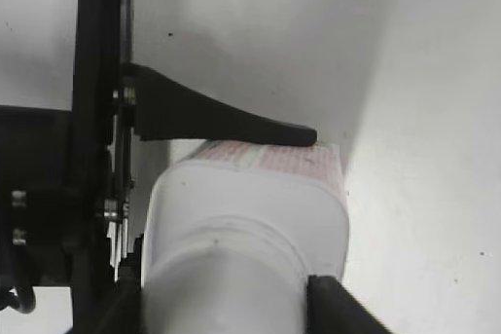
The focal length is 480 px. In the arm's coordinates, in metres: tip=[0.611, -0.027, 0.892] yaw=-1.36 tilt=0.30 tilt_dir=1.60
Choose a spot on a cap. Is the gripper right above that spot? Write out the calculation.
Cap: at (224, 323)
Spot straight below the gripper: (226, 312)
Gap right in the image: about 0.004 m
Gap up in the image: about 0.007 m, after correcting for the viewing angle (in raw pixels, the point is below the landing spot)
Image right, in the arm's axes = (cos(yaw), sin(yaw)) = (cos(-1.36), sin(-1.36)) = (0.209, -0.978)
Image up, in the arm's axes = (-sin(yaw), cos(yaw)) = (0.978, 0.209)
Move = gap right * image right + gap up * image up = 0.004 * (0.209, -0.978) + 0.007 * (0.978, 0.209) = (0.008, -0.002) m
Target = tip + move = (0.611, -0.027) + (0.008, -0.002) = (0.619, -0.029) m
Distance to move = sqrt(0.008^2 + (-0.002)^2) = 0.008 m
Lined up (within 0.02 m)? 0.008 < 0.02, so yes
